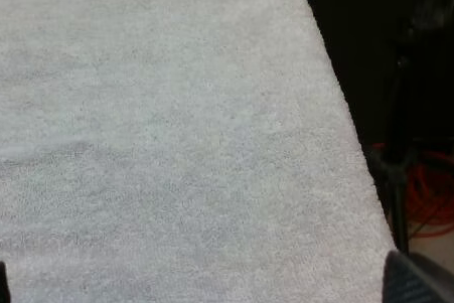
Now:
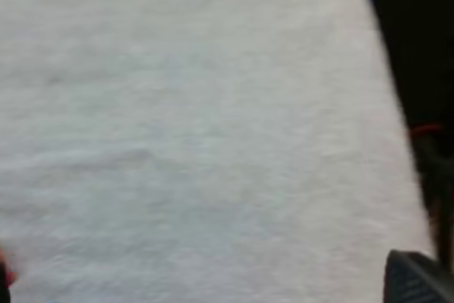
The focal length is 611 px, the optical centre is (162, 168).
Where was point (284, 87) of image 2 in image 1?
[224, 73]
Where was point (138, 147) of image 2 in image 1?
[75, 139]
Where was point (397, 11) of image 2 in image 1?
[338, 28]
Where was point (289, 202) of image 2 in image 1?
[235, 180]
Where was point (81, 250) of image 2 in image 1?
[14, 243]
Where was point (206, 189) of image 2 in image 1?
[148, 174]
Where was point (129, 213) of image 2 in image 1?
[66, 204]
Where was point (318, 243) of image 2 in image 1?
[267, 216]
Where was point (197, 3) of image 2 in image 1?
[133, 5]
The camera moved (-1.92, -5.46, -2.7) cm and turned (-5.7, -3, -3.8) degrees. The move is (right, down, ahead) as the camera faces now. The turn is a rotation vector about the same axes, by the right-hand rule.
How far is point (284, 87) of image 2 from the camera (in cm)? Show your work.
Same point in image 1: (224, 73)
Lens distortion: small
With the camera's turn undone = (224, 73) rotated by (5.7, 3, 3.8) degrees = (267, 14)
Parallax in y = 14 - 87 = -73 px
Pixels from centre = 14 - 168 = -154 px
Depth = (focal length × move down - pixels from centre × move ahead) / parallax = (611 × (-5.46) - (-154) × (-2.7)) / (-73) = (-3336.06 - 415.8) / (-73) = -3751.86 / (-73) = 51.4 cm
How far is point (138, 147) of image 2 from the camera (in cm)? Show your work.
Same point in image 1: (75, 139)
Lens distortion: small
With the camera's turn undone = (75, 139) rotated by (5.7, 3, 3.8) degrees = (111, 73)
Parallax in y = 73 - 147 = -74 px
Pixels from centre = 73 - 168 = -95 px
Depth = (focal length × move down - pixels from centre × move ahead) / parallax = (611 × (-5.46) - (-95) × (-2.7)) / (-74) = (-3336.06 - 256.5) / (-74) = -3592.56 / (-74) = 48.5 cm
